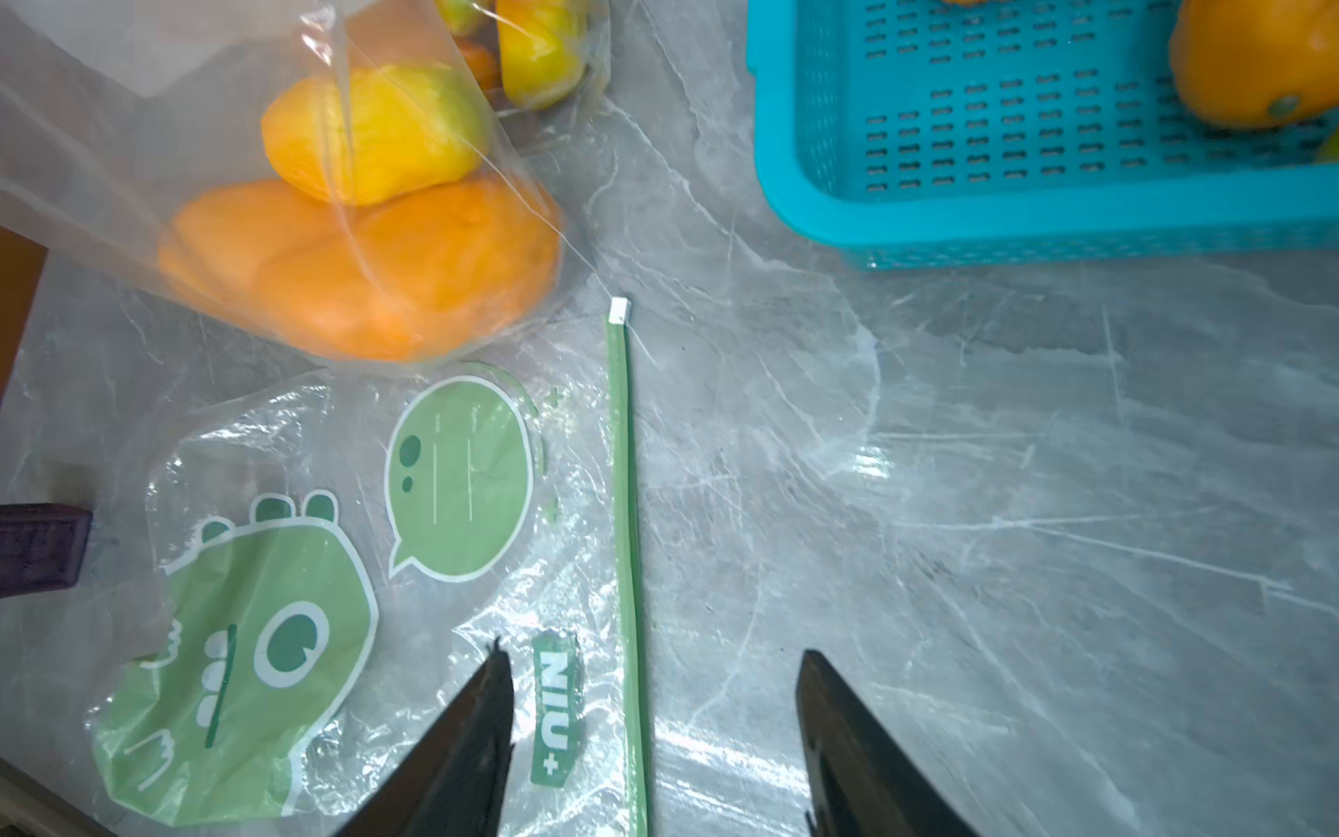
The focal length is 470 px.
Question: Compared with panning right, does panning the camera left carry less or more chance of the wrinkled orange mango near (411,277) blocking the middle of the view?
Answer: More.

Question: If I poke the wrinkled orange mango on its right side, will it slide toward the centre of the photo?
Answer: No.

